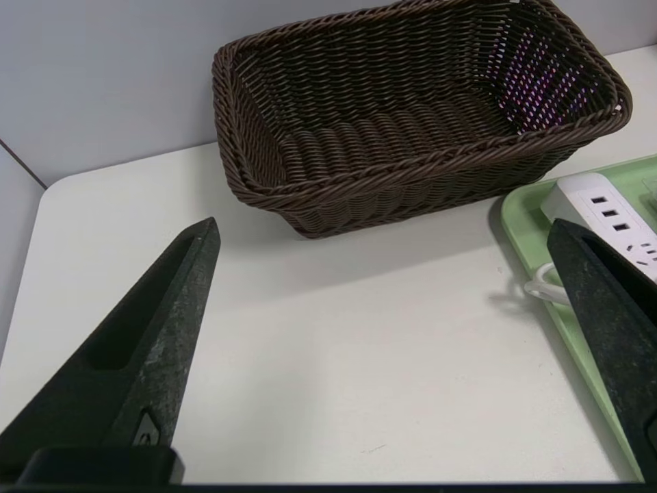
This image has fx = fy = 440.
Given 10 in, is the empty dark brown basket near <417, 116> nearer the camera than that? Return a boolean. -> False
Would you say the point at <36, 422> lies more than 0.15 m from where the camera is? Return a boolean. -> False
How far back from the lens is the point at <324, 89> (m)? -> I'd say 0.433 m.
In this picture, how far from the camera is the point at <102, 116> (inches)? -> About 17.0 in.
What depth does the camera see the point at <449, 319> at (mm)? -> Close to 332 mm.
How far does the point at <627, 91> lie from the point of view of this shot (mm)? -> About 306 mm from the camera.
